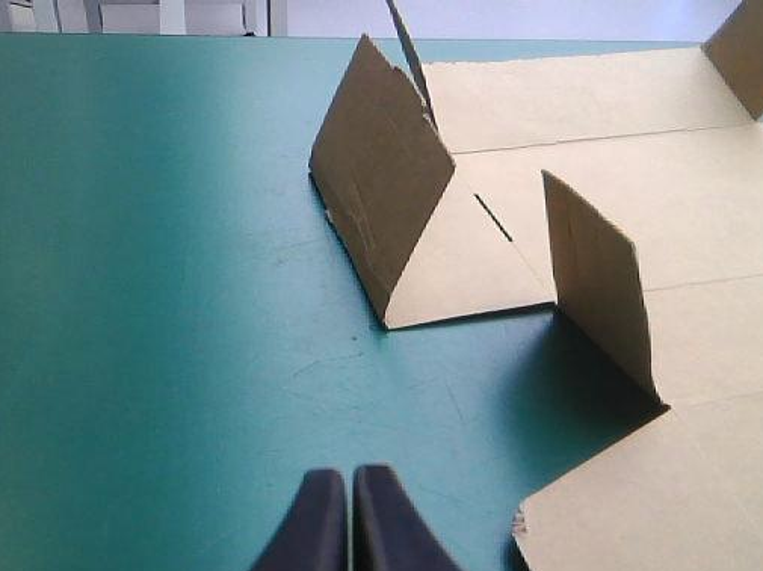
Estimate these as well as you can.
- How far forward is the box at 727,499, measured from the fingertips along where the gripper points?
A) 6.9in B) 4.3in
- A
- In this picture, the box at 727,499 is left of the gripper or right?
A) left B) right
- B
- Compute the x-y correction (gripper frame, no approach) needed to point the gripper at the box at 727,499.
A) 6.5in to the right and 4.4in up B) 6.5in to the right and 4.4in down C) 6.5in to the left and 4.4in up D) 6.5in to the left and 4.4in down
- B
